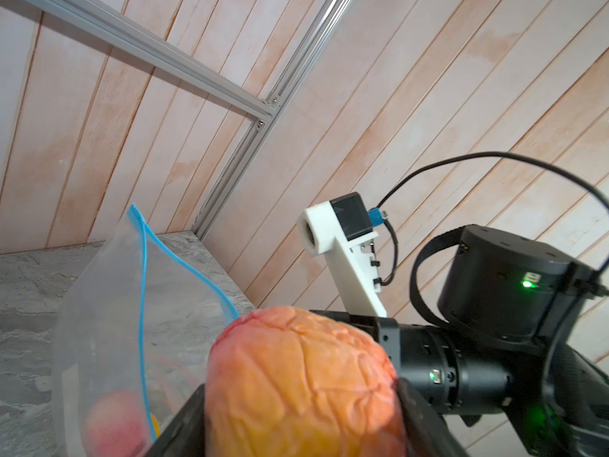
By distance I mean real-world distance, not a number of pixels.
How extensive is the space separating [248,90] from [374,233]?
0.51 m

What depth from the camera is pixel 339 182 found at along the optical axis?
63.5cm

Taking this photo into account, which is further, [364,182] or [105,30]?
[364,182]

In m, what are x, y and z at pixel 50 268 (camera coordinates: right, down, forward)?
(-0.414, 0.060, 0.453)

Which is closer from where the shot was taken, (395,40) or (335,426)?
(335,426)

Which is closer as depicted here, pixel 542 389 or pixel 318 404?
pixel 318 404

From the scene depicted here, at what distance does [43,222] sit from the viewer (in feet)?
1.46

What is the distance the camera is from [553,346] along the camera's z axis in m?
0.16

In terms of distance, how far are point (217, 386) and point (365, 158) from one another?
58.9 cm

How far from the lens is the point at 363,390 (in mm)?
70

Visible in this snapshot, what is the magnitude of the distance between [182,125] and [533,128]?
25.09 inches

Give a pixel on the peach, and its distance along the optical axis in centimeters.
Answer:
(303,393), 6.7 centimeters

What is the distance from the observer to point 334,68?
612 millimetres

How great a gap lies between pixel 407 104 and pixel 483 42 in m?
0.16

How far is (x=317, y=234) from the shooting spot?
18.8cm

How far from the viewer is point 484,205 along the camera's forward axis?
0.55m

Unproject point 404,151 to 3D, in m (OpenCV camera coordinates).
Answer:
(0.206, -0.148, 0.584)

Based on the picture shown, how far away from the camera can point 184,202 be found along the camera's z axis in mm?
669
